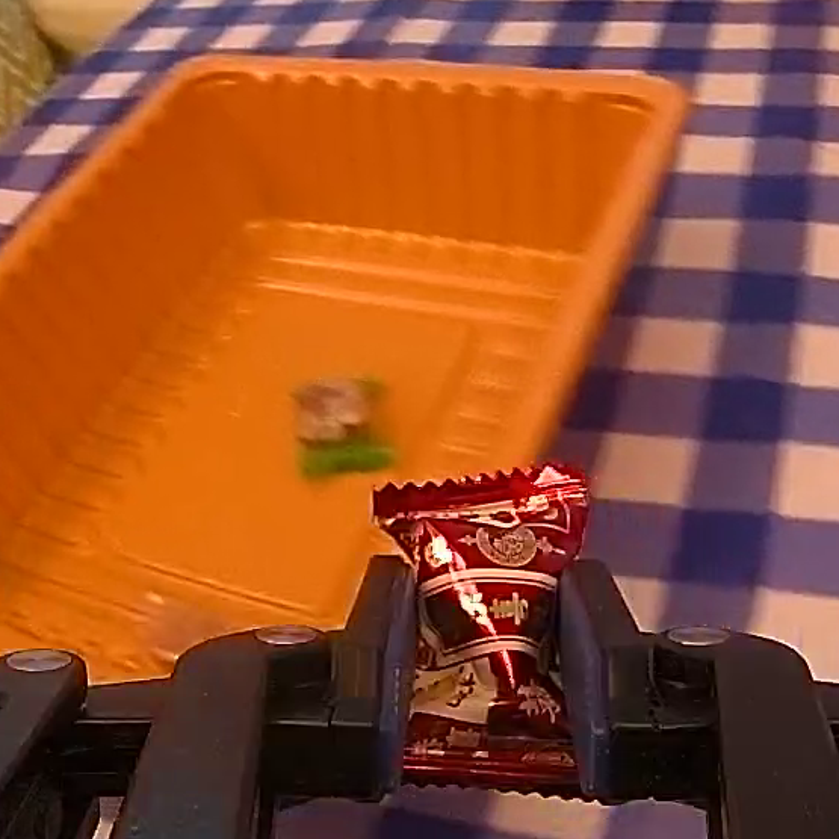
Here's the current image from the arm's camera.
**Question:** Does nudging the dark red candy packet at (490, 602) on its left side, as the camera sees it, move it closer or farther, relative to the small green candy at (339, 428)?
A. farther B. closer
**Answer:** A

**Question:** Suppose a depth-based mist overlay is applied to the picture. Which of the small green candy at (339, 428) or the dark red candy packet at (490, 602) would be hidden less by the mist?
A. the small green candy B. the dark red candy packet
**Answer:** B

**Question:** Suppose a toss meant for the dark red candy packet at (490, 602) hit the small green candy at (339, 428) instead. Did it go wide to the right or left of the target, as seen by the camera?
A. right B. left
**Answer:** B

